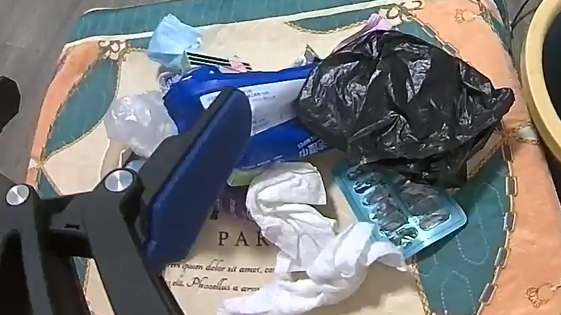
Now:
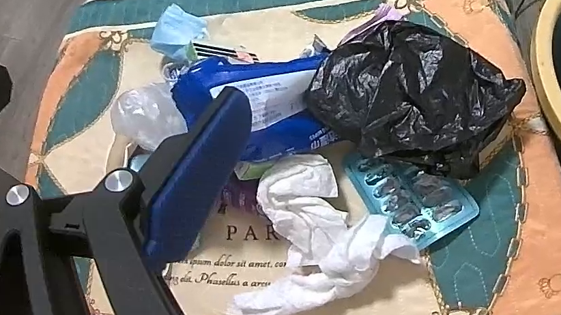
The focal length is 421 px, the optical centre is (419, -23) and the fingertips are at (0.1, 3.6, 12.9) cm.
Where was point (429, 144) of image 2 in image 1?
[415, 152]
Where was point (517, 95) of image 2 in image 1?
[505, 104]
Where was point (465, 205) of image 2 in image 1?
[453, 214]
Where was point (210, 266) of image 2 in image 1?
[202, 271]
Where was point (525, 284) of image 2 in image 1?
[512, 293]
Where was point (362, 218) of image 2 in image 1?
[350, 225]
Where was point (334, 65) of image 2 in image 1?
[323, 74]
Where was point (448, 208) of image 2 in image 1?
[435, 217]
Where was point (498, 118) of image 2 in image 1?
[485, 127]
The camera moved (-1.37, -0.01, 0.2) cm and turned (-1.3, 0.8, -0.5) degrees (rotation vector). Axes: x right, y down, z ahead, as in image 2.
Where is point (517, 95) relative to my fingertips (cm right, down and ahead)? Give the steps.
In image 1: (505, 104)
Lens distortion: small
Corrected for the turn = (505, 104) rotated by (1.3, -0.8, 0.5) degrees = (497, 94)
Shift in x = 497 - 517 = -20 px
Pixels from centre = 497 - 419 = 78 px
Depth = (focal length * move right - pixels from centre * move ahead) / shift = (421 * (-1.37) - 78 * 0.2) / (-20) = (-576.77 - 15.6) / (-20) = -592.37 / (-20) = 29.6 cm
Right of the camera: about 7.2 cm
Down from the camera: about 8.7 cm
From the fingertips = (right, down, depth) - fingertips = (7.2, 8.7, 29.6) - (0.1, 3.6, 12.9) = (7.1, 5.1, 16.7) cm
Would closing now pinch that exact spot? no
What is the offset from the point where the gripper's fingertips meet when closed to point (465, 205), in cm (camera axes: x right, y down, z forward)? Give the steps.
In image 1: (453, 214)
Lens distortion: too large to triangulate
Estimated depth: about 26.3 cm
Right of the camera: about 3.2 cm
Down from the camera: about 16.0 cm
From the fingertips = (right, down, depth) - fingertips = (3.2, 16.0, 26.3) - (0.1, 3.6, 12.9) = (3.1, 12.4, 13.4) cm
Would closing now pinch that exact spot? no
